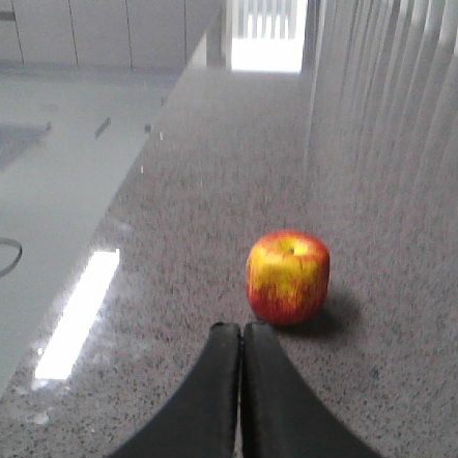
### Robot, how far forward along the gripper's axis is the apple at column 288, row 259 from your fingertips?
24.9 cm or so.

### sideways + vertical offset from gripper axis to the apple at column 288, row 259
The gripper should go 3.8 cm right and 8.5 cm down.

